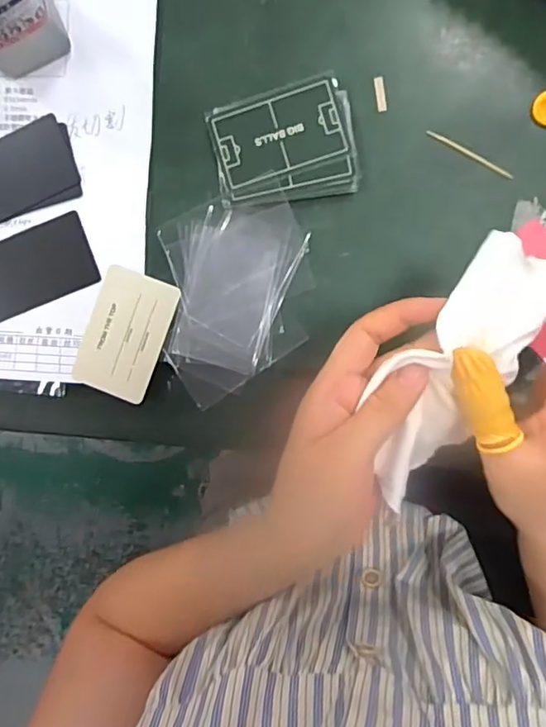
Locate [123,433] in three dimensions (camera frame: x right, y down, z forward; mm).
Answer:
(-106, 49, 386)

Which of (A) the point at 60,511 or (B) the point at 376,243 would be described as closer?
(B) the point at 376,243

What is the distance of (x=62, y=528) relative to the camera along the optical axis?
1.215 meters

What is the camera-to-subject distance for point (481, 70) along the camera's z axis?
1.153ft

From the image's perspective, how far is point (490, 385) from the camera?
25.0cm

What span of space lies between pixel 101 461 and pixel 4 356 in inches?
33.31

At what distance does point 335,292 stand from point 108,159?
0.182 metres

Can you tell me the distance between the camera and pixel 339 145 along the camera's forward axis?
0.354 metres

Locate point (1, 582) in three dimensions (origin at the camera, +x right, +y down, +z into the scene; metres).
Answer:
(-0.599, 0.482, 1.202)

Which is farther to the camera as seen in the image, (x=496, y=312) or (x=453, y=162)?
(x=453, y=162)

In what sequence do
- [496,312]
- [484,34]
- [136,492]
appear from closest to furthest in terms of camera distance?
[496,312] < [484,34] < [136,492]

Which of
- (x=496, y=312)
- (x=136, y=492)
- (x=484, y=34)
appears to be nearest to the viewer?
(x=496, y=312)

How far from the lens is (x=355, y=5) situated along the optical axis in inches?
14.22

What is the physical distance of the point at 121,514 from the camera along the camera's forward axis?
120.7 centimetres

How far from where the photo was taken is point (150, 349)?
0.375 meters

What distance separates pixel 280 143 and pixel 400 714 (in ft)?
1.083

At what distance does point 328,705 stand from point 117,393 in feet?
0.744

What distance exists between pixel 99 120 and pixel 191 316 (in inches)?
6.01

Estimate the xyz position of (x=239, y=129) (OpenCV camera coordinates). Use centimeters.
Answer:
(-2.2, -15.5, 35.9)

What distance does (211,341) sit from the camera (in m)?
0.369

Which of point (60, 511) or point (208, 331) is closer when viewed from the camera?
point (208, 331)

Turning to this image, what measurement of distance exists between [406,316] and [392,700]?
0.608 feet

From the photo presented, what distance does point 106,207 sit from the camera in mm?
378
